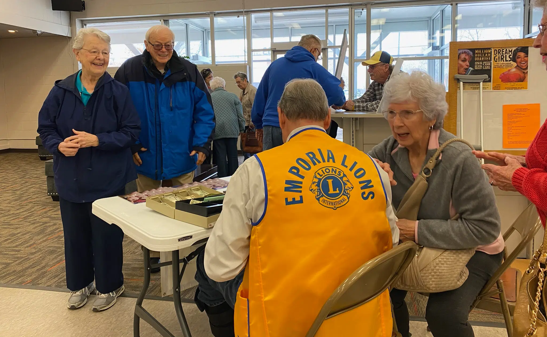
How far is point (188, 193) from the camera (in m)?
1.59
